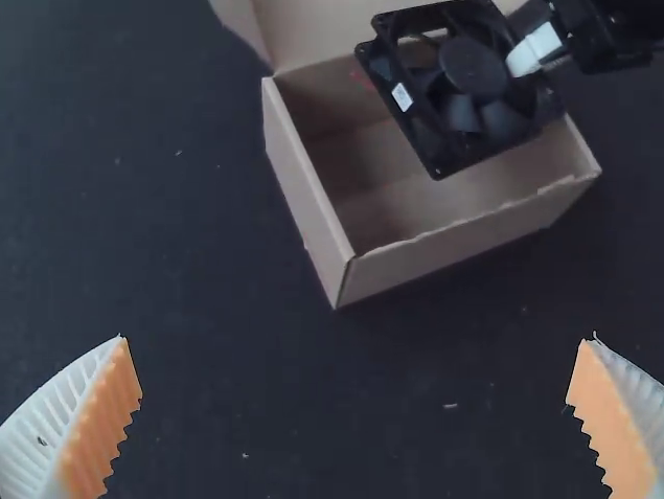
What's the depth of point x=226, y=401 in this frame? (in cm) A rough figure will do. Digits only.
34
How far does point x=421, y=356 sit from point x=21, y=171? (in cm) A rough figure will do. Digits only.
33
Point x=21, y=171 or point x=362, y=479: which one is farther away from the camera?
point x=21, y=171
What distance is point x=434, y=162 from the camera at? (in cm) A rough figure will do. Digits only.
27
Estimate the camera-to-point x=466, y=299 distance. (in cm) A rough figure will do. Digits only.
38
